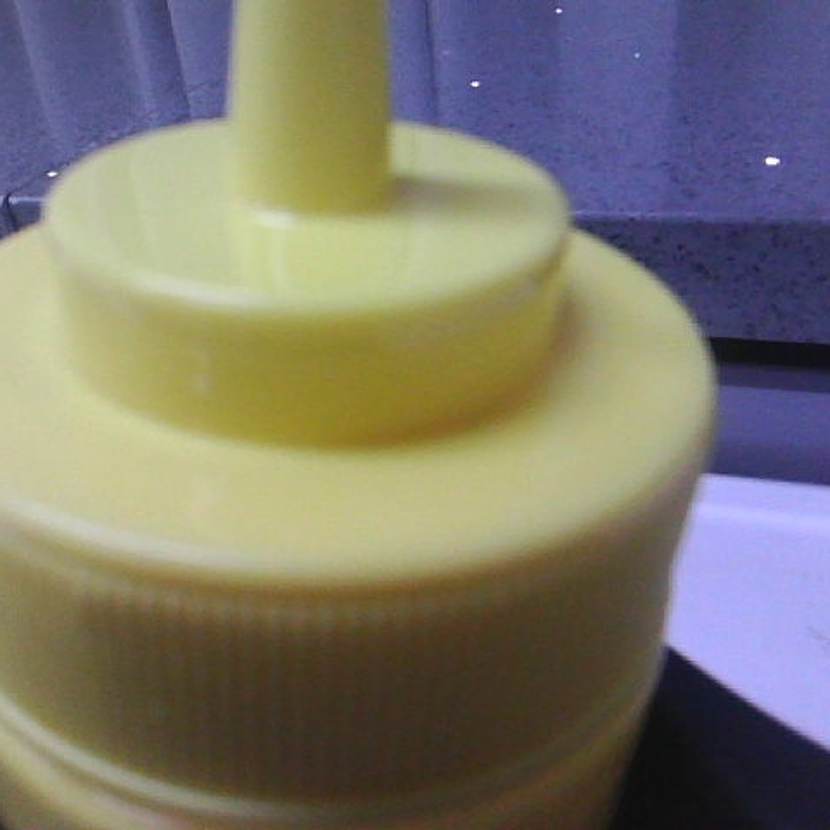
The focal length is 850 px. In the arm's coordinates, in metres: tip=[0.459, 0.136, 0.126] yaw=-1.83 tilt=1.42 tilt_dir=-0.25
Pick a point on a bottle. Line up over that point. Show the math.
Bottle: pixel (303, 445)
Going straight down, the gripper lands at: (329, 628)
Offset right in the image ~ 0.003 m
Offset up in the image ~ -0.029 m (measured in the arm's xy plane; from this camera angle, the point appears above the landing spot)
Image right, in the arm's axes = (cos(yaw), sin(yaw)) = (cos(-1.83), sin(-1.83)) = (-0.256, -0.967)
Image up, in the arm's axes = (-sin(yaw), cos(yaw)) = (0.967, -0.256)
Move = offset right * image right + offset up * image up = 0.003 * (-0.256, -0.967) + (-0.029) * (0.967, -0.256) = (-0.029, 0.005) m
Target = tip + move = (0.459, 0.136) + (-0.029, 0.005) = (0.430, 0.141) m
Distance to move = sqrt((-0.029)**2 + 0.005**2) = 0.029 m
Lined up already (within 0.02 m)? 0.029 >= 0.02, so no
